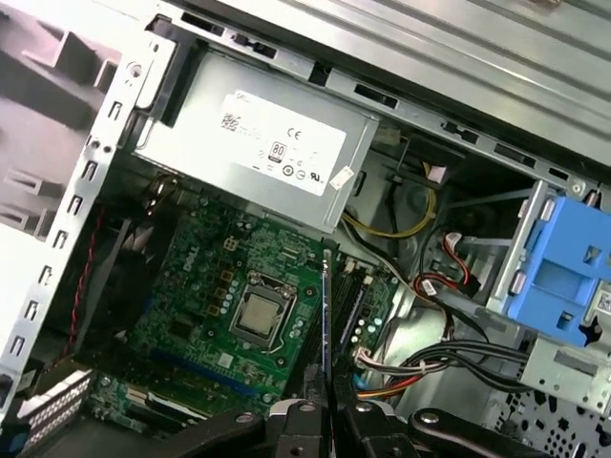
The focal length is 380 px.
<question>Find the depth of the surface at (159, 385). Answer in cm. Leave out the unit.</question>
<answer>31.4</answer>
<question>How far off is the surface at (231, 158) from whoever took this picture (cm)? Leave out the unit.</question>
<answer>23.4</answer>
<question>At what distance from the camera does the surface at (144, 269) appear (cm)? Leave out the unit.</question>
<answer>29.6</answer>
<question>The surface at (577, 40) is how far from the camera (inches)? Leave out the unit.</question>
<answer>8.9</answer>
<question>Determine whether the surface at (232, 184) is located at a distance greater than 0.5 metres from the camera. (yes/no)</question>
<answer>no</answer>
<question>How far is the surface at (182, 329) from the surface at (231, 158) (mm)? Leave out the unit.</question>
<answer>212</answer>
